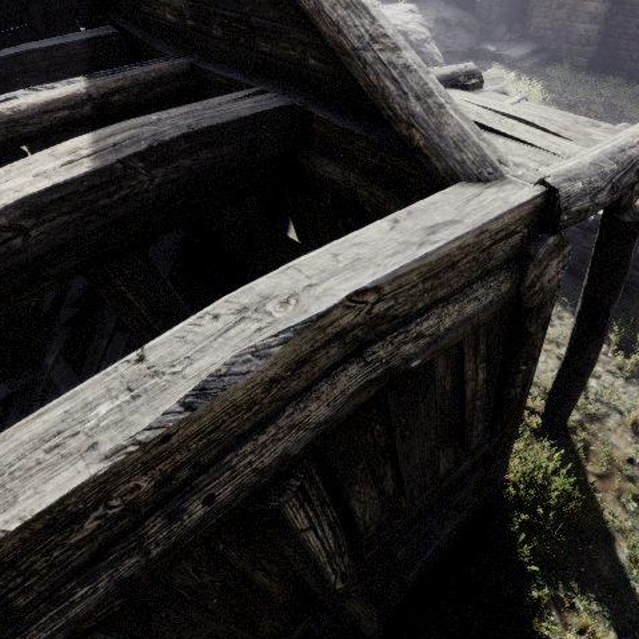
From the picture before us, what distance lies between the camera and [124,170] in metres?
3.15

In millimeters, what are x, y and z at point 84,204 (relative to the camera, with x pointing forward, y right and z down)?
(3122, -1688, -841)

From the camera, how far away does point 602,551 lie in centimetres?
645

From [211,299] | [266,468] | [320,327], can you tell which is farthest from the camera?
[211,299]

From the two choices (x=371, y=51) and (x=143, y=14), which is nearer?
(x=371, y=51)

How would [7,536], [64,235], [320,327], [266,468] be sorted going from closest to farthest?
[7,536] → [320,327] → [266,468] → [64,235]

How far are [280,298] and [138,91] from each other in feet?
13.7

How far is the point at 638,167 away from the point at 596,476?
19.9 feet

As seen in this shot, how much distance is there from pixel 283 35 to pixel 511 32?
22.1 metres

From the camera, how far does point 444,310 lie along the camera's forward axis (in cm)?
239

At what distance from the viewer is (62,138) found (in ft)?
28.4

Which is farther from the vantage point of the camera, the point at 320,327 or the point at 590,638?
the point at 590,638

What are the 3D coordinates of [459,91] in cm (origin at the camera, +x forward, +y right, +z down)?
(440, 154, -250)

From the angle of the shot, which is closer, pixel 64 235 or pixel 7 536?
pixel 7 536

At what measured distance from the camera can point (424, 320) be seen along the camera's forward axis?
7.67 ft

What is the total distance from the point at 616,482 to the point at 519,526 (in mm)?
1951

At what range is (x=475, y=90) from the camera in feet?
15.3

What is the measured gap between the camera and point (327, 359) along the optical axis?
2036 millimetres

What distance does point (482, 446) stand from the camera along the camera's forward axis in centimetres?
452

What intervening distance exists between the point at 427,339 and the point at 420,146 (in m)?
1.26

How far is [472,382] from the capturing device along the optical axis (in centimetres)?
326

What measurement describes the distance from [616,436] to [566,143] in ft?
21.3

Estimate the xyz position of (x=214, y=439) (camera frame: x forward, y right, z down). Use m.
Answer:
(1.82, -0.42, 0.48)
